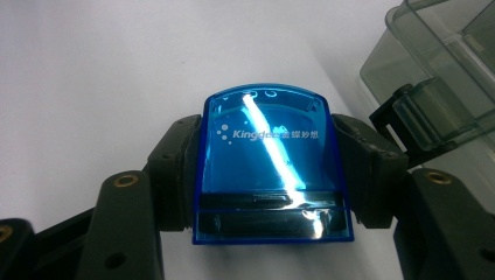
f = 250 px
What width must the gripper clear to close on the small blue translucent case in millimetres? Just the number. 45
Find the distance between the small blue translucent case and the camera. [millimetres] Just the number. 77
